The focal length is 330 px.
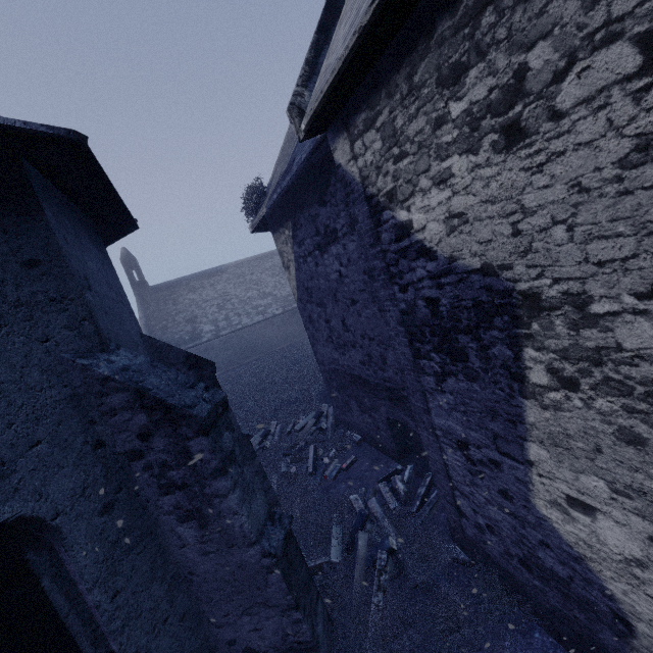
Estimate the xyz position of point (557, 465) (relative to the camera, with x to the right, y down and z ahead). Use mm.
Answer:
(2148, 1295, 3035)

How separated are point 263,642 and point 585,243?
551cm

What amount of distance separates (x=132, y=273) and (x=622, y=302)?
35.2 metres

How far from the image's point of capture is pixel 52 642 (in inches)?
118

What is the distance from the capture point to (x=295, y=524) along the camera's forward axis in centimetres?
695

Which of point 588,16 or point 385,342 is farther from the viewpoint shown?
point 385,342

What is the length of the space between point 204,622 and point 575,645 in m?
4.37

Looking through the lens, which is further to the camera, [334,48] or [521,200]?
[334,48]

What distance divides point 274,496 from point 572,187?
7.89 meters

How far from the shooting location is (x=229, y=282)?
106ft

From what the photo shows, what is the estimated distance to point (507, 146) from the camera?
7.86ft

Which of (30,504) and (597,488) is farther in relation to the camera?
(30,504)

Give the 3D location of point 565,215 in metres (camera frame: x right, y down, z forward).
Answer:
(1.63, -0.75, 2.22)

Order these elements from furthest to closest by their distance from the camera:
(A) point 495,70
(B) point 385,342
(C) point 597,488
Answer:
(B) point 385,342 > (C) point 597,488 > (A) point 495,70

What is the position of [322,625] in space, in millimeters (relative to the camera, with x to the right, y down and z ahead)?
(-48, 4031, 4395)

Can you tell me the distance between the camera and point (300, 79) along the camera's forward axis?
4.15 m

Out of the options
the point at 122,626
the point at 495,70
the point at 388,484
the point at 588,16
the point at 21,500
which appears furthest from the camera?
the point at 388,484

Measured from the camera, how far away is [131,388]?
347cm

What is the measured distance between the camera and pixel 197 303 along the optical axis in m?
30.2

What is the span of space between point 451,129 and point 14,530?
17.2 ft

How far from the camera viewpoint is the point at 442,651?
413 cm

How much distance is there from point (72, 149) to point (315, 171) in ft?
13.0

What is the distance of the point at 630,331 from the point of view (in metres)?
2.14
